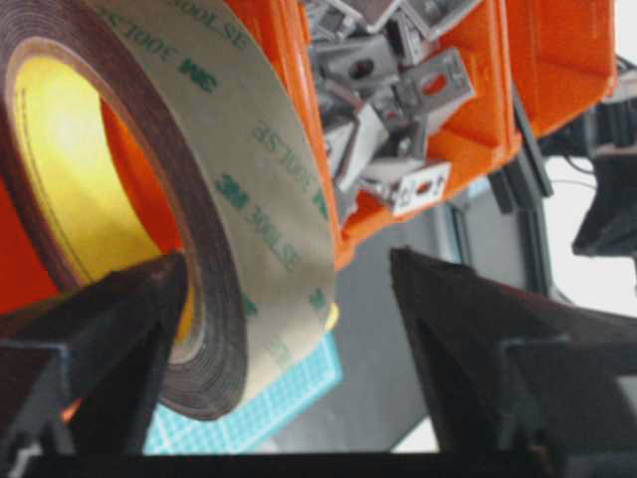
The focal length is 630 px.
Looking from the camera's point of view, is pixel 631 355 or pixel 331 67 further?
pixel 331 67

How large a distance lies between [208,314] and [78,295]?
0.03 metres

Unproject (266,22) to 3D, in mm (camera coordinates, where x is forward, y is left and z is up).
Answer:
(168, 11, 56)

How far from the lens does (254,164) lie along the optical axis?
0.12 meters

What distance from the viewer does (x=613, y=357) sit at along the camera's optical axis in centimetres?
9.2

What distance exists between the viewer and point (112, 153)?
7.82 inches

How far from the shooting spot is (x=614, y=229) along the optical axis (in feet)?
1.16

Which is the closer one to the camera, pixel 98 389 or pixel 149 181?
pixel 98 389

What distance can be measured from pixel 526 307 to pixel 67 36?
0.10 meters

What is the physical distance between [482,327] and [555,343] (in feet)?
0.05

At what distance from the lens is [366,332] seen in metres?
0.64

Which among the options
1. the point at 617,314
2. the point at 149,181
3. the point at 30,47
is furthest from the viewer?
the point at 617,314

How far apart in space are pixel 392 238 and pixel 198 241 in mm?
535

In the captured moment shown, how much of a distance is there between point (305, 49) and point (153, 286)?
0.08m

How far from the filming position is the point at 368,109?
208 millimetres

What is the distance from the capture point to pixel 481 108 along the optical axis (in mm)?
244

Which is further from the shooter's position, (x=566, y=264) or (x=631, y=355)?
(x=566, y=264)

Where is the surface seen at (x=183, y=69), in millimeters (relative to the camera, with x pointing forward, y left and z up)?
(112, 22, 29)

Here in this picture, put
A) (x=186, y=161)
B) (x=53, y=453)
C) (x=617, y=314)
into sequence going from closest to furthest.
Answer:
1. (x=53, y=453)
2. (x=186, y=161)
3. (x=617, y=314)

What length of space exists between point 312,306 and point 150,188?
0.09m

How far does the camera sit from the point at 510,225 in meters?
0.79

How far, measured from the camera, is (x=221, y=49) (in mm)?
117

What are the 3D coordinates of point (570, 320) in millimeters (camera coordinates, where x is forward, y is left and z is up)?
(104, -43, -14)
